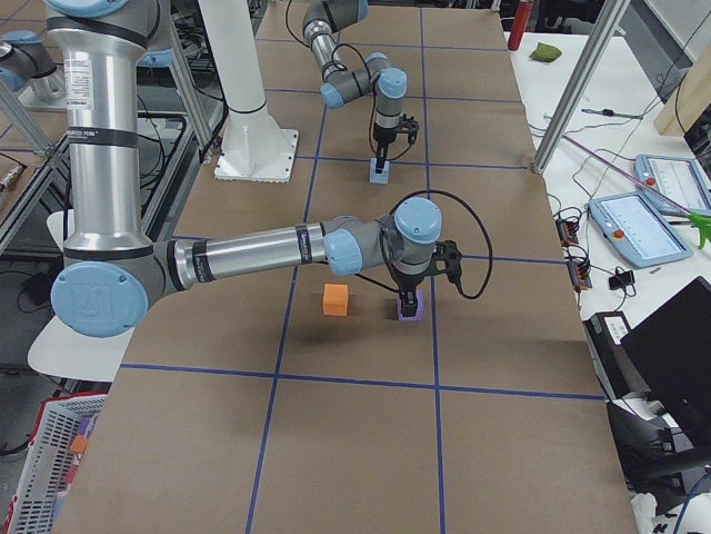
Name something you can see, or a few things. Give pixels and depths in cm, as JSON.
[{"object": "aluminium frame post", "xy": [608, 26], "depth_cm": 101.9}, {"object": "red bottle", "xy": [520, 23], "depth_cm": 198.6}, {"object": "reacher grabber stick", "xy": [702, 220], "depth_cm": 134.6}, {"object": "black laptop", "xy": [671, 348], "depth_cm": 86.5}, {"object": "white plastic basket", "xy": [40, 487], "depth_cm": 149.1}, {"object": "white pedestal column", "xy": [253, 146], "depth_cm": 136.4}]
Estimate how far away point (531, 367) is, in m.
1.04
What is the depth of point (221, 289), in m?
1.16
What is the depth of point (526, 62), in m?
2.04
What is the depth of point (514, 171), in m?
1.44
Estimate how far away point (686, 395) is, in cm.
86.2
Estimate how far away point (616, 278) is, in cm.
126.9
